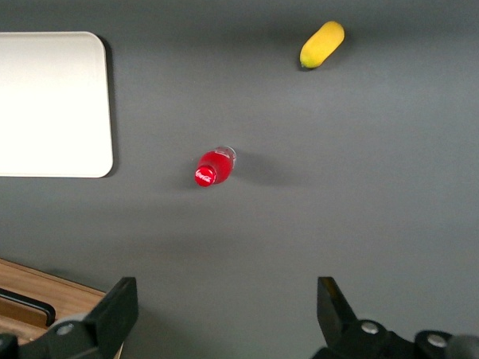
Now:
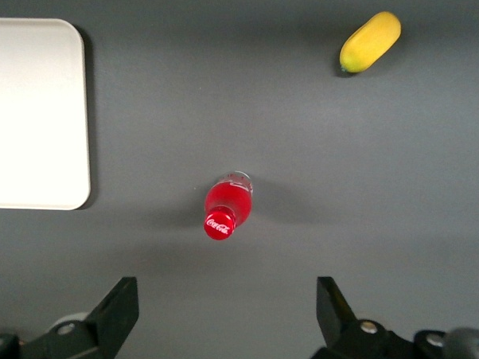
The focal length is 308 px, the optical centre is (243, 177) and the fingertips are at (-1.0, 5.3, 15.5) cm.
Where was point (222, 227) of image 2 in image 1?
[206, 177]
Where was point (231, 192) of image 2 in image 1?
[215, 157]
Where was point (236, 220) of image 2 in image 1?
[217, 174]
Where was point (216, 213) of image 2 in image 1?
[202, 169]
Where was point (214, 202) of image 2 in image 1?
[203, 163]
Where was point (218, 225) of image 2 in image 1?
[203, 176]
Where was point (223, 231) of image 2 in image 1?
[207, 180]
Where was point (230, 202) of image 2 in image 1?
[214, 163]
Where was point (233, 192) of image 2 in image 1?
[217, 157]
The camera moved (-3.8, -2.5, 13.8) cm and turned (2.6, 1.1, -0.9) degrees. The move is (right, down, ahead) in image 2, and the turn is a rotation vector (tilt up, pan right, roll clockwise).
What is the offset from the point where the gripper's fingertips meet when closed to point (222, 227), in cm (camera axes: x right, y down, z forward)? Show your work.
In image 1: (206, 177)
Lens distortion: small
With the camera's turn undone = (206, 177) rotated by (-2.6, -1.1, 0.9) degrees = (200, 190)
Shift in y = 190 − 227 = -37 px
Pixels from centre = 190 − 177 = 13 px
Depth = (focal length × move down − pixels from centre × move ahead) / shift = (308 × (-2.5) − 13 × 13.8) / (-37) = (-770 − 179.4) / (-37) = -949.4 / (-37) = 25.7 cm
Right of the camera = (x − centre x) × depth / focal length = (222 − 243) × 25.7 / 308 = -1.8 cm
Down from the camera = (y − centre y) × depth / focal length = (227 − 177) × 25.7 / 308 = 4.2 cm
Offset = (right, down, depth) − fingertips = (-1.8, 4.2, 25.7) − (-1.0, 5.3, 15.5) = (-0.8, -1.1, 10.2) cm
Would closing now pinch that exact spot? no
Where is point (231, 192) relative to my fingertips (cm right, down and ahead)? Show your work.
In image 1: (215, 157)
Lens distortion: small
With the camera's turn undone = (215, 157) rotated by (-2.6, -1.1, 0.9) degrees = (209, 170)
Shift in x = 209 − 231 = -22 px
Pixels from centre = 209 − 243 = -34 px
Depth = (focal length × move right − pixels from centre × move ahead) / shift = (308 × (-3.8) − (-34) × 13.8) / (-22) = (-1170.4 − (-469.2)) / (-22) = -701.2 / (-22) = 31.9 cm
Right of the camera = (x − centre x) × depth / focal length = (231 − 243) × 31.9 / 308 = -1.2 cm
Down from the camera = (y − centre y) × depth / focal length = (192 − 177) × 31.9 / 308 = 1.6 cm
Offset = (right, down, depth) − fingertips = (-1.2, 1.6, 31.9) − (-1.0, 5.3, 15.5) = (-0.2, -3.7, 16.4) cm
Would closing now pinch that exact spot? no
